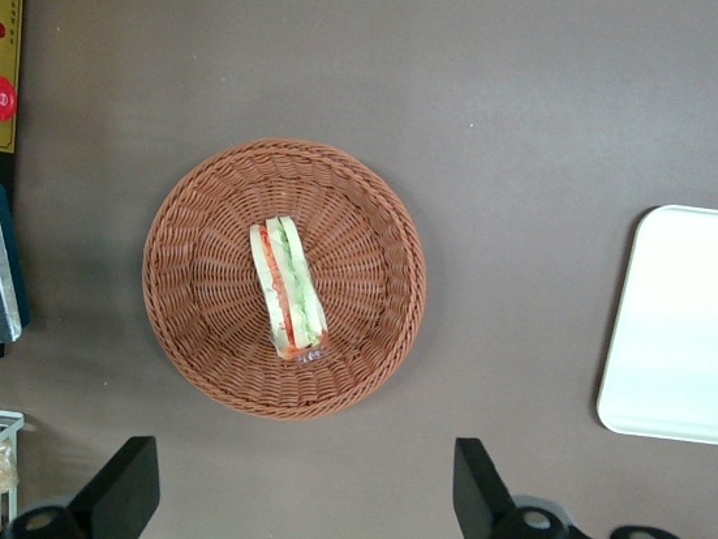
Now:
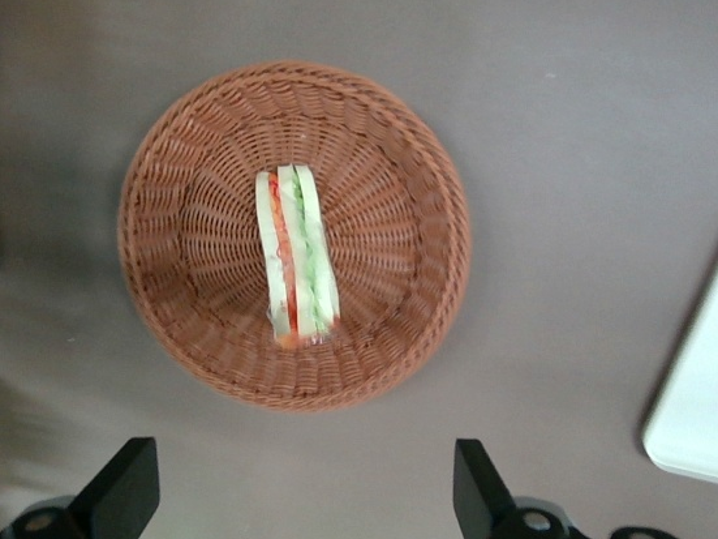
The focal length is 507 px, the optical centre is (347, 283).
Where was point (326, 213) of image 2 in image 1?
[308, 252]
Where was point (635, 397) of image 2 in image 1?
[584, 375]
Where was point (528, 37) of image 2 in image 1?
[449, 99]
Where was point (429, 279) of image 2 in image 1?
[397, 296]
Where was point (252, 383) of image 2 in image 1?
[262, 398]
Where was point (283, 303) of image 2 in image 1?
[281, 324]
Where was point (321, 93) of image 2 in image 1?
[293, 159]
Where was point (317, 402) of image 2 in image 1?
[318, 409]
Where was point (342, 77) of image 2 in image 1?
[308, 146]
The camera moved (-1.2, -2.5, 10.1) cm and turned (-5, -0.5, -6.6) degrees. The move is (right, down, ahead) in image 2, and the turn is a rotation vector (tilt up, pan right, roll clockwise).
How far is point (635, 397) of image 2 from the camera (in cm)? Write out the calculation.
Same point in image 1: (584, 375)
Lens distortion: small
Corrected for the turn = (584, 375) rotated by (5, 0.5, 6.6) degrees = (576, 357)
Parallax in x = 576 - 635 = -59 px
Pixels from centre = 576 - 347 = 229 px
Depth = (focal length · move right - pixels from centre · move ahead) / parallax = (507 · (-1.2) - 229 · 10.1) / (-59) = (-608.4 - 2312.9) / (-59) = -2921.3 / (-59) = 49.5 cm
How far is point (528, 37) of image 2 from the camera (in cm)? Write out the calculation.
Same point in image 1: (449, 99)
Lens distortion: small
Corrected for the turn = (449, 99) rotated by (5, 0.5, 6.6) degrees = (481, 61)
Parallax in x = 481 - 528 = -47 px
Pixels from centre = 481 - 347 = 134 px
Depth = (focal length · move right - pixels from centre · move ahead) / parallax = (507 · (-1.2) - 134 · 10.1) / (-47) = (-608.4 - 1353.4) / (-47) = -1961.8 / (-47) = 41.7 cm
